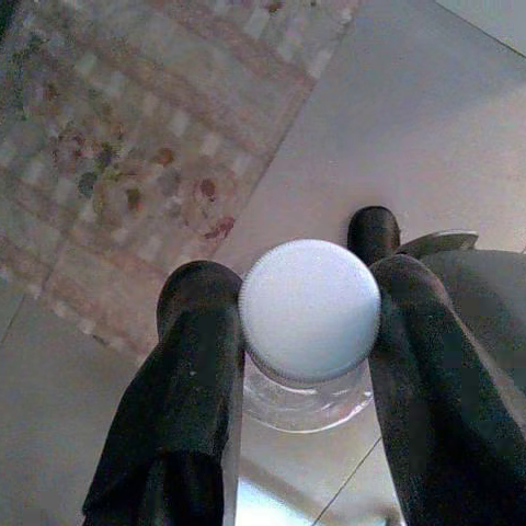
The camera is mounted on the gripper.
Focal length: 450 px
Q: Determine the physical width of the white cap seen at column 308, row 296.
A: 27 millimeters.
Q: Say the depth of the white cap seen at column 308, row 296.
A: 85 millimeters.
